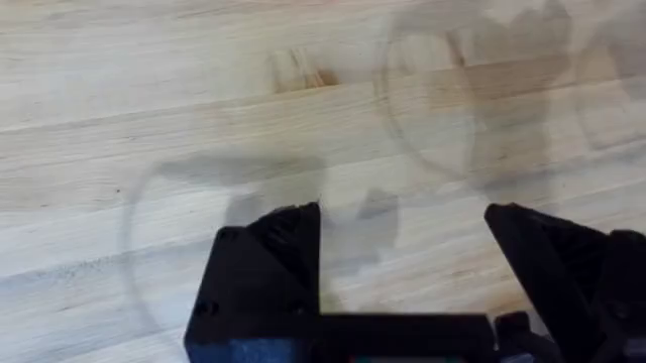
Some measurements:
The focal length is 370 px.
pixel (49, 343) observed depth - 0.36 metres
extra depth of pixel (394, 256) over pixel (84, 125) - 0.07 metres
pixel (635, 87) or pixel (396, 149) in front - pixel (396, 149)
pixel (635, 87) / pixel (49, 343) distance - 0.77 metres
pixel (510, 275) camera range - 0.47 metres
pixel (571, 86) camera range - 0.49 metres
